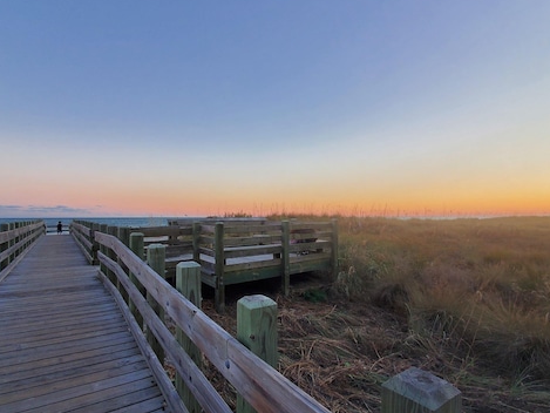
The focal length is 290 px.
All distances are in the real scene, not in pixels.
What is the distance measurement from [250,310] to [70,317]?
154 inches

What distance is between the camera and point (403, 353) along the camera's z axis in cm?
451

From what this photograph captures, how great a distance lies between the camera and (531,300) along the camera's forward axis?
18.8 ft

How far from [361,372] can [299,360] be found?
856 millimetres

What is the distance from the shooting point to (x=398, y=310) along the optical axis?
20.5ft

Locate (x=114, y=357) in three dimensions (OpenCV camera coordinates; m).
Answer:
(-1.68, 1.61, 2.93)

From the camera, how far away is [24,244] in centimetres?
1009

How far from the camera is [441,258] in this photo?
860cm

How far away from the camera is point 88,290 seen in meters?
5.26

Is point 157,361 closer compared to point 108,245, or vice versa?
point 157,361

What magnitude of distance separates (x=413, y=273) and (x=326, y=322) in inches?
121

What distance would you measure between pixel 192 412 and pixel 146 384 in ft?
2.80

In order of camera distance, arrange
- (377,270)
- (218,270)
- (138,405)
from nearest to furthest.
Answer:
(138,405), (218,270), (377,270)

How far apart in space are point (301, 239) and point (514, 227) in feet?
52.0

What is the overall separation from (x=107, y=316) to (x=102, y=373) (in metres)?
1.60

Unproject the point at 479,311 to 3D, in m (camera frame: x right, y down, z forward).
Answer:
(3.67, 1.94, 5.12)

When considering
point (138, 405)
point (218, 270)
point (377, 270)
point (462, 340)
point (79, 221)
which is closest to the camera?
point (138, 405)

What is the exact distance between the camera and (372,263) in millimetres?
7955

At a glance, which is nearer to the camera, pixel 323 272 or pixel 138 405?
pixel 138 405

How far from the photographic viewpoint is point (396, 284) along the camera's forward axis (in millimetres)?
6710

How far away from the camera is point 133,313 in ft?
11.3

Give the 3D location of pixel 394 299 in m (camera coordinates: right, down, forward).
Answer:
(2.73, 2.19, 6.49)

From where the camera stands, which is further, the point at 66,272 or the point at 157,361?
the point at 66,272
